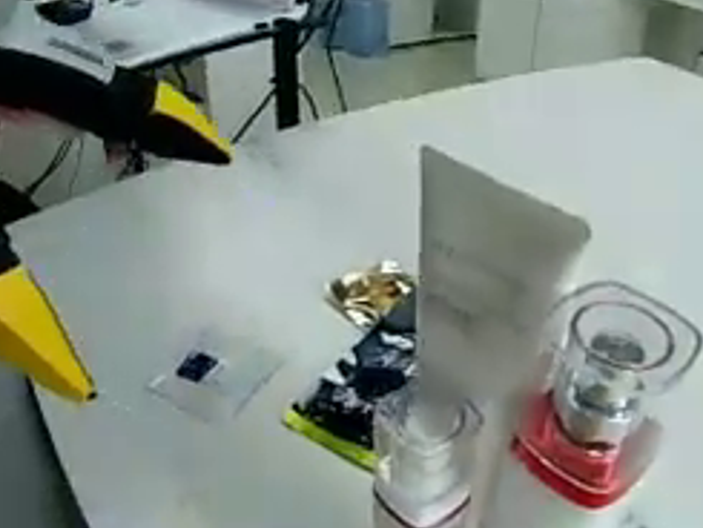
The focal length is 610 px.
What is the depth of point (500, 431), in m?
0.191
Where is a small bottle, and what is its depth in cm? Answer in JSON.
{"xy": [426, 434], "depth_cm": 17.8}
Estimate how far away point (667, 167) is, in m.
0.652
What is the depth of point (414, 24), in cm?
352.4
